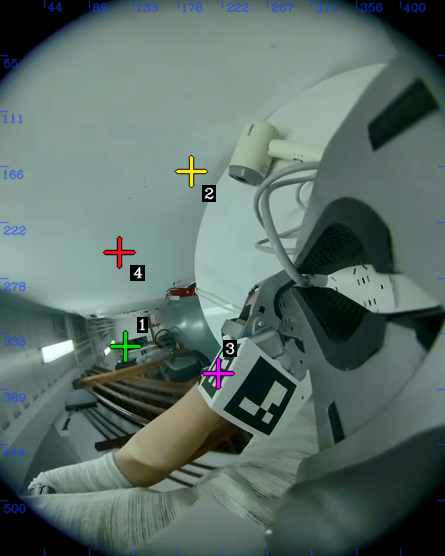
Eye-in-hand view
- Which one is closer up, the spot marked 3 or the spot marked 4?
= spot marked 3
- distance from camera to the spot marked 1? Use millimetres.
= 3197
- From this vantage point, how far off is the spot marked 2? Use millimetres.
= 318
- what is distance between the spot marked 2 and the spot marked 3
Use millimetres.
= 456
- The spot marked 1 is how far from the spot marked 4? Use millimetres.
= 4111
